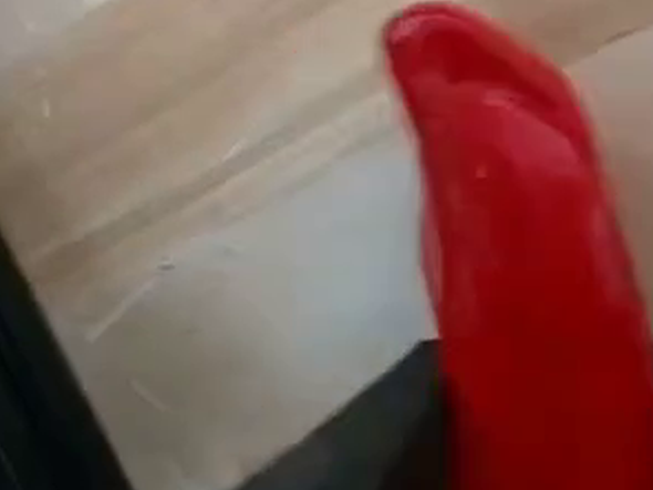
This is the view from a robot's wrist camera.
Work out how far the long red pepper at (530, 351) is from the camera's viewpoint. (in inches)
3.2in
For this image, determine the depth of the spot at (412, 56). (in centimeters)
8.2cm
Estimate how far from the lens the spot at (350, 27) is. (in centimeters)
11.5cm
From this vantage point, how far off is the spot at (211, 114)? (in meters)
0.132m
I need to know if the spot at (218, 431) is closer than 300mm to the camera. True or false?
true
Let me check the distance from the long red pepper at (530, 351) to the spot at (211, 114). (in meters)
0.075m
